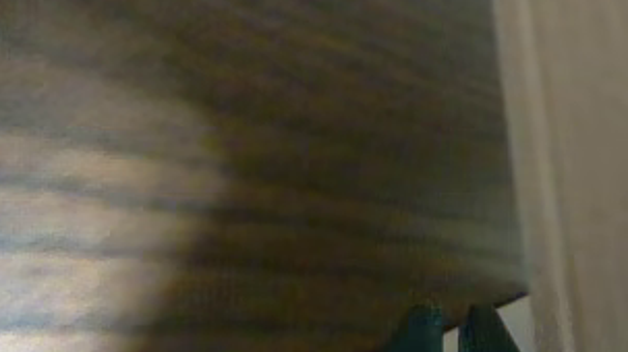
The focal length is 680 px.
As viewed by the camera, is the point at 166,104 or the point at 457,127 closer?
the point at 166,104

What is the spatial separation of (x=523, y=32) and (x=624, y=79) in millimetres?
14

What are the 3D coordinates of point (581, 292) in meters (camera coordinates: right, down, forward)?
(0.032, 0.014, 0.077)

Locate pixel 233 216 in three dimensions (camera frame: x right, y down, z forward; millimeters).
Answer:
(-17, 9, 160)

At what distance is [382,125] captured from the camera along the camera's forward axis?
0.626 ft

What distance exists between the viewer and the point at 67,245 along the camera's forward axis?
5.31 inches

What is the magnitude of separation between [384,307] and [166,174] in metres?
0.09

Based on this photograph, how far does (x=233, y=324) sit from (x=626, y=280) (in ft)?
0.35

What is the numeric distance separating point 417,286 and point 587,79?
14.7cm

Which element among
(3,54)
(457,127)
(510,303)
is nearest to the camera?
(3,54)

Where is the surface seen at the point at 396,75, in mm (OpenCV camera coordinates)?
(24, -29, 191)

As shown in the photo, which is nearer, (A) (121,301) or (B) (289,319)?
(A) (121,301)

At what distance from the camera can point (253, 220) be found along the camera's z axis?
16.4 centimetres

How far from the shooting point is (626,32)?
7.5cm

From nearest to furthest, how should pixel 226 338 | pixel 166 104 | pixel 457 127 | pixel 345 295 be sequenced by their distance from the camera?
pixel 166 104 < pixel 226 338 < pixel 345 295 < pixel 457 127

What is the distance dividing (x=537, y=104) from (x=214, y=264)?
9.6 cm

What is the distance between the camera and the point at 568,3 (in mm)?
78

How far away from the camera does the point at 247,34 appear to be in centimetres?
15.2

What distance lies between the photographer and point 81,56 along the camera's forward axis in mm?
129

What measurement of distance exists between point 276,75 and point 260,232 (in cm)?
3.7

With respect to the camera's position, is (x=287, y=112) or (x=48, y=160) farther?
(x=287, y=112)

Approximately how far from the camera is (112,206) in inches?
5.50

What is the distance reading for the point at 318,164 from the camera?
6.91 inches
